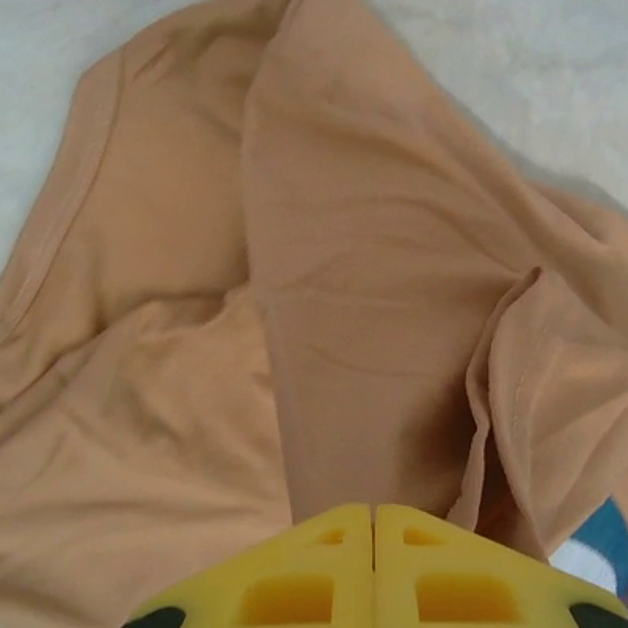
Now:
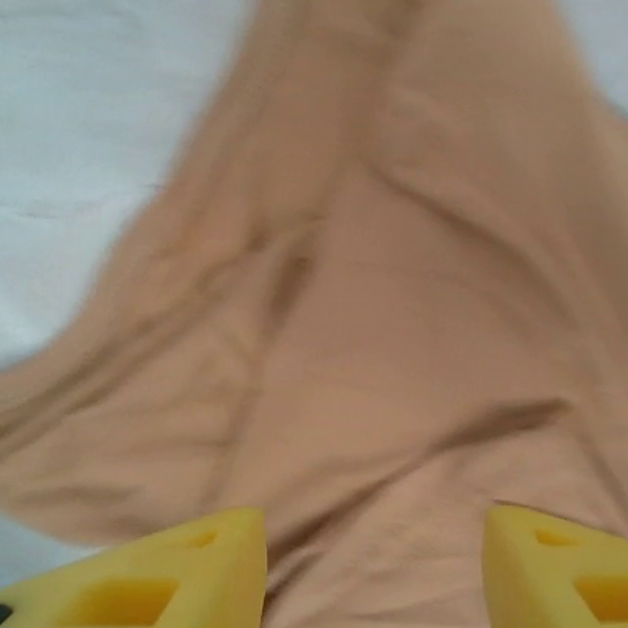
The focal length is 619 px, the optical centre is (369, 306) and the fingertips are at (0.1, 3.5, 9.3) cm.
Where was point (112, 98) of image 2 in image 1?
out of view
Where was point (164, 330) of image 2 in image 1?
[14, 413]
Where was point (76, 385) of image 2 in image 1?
out of view
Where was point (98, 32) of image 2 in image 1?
out of view
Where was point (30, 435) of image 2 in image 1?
out of view
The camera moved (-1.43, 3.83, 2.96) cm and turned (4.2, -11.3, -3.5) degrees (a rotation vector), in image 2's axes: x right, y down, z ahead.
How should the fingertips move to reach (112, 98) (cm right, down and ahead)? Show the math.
Same point in image 1: out of view, so can't triangulate
Depth ≈ 19.7 cm
Right of the camera = (x - centre x) · depth / focal length = (112 - 369) · 19.7 / 619 = -8.2 cm
Down from the camera = (y - centre y) · depth / focal length = (98 - 306) · 19.7 / 619 = -6.6 cm
Offset = (right, down, depth) - fingertips = (-8.2, -6.6, 19.7) - (0.1, 3.5, 9.3) = (-8.3, -10.1, 10.4) cm
Between the fingers? no
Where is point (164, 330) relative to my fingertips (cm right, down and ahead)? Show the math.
Same point in image 1: (14, 413)
Lens distortion: small
Without the rotation = (14, 413) rotated by (-4.2, 11.3, 3.5) degrees = (151, 432)
Shift in y = 432 - 330 = 102 px
Pixels from centre = 432 - 306 = 126 px
Depth = (focal length · move down - pixels from centre · move ahead) / shift = (619 · 3.83 - 126 · 2.96) / 102 = (2370.77 - 372.96) / 102 = 1997.81 / 102 = 19.6 cm
Right of the camera = (x - centre x) · depth / focal length = (164 - 369) · 19.6 / 619 = -6.5 cm
Down from the camera = (y - centre y) · depth / focal length = (330 - 306) · 19.6 / 619 = 0.8 cm
Offset = (right, down, depth) - fingertips = (-6.5, 0.8, 19.6) - (0.1, 3.5, 9.3) = (-6.6, -2.7, 10.3) cm
Between the fingers? no
